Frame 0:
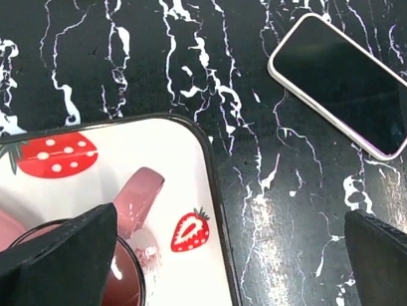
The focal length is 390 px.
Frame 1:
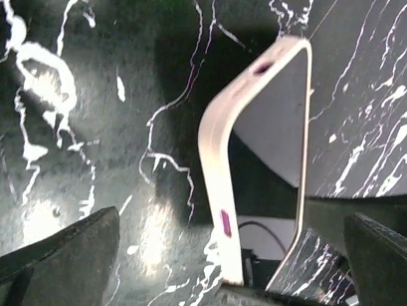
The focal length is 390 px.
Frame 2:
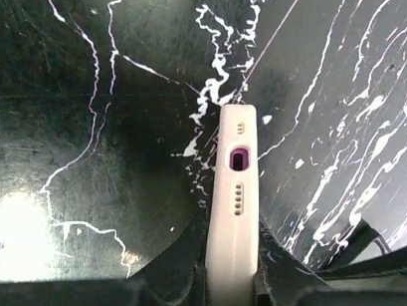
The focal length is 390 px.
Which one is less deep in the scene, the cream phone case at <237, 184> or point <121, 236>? The cream phone case at <237, 184>.
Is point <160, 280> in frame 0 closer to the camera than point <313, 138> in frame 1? Nope.
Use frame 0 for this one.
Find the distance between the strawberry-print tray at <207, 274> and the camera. 33.6 cm.
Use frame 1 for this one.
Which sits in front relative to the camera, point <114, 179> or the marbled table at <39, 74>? The marbled table at <39, 74>.
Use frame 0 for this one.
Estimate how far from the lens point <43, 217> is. 34.2 cm.
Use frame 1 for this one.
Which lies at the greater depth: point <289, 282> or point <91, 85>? Point <289, 282>.
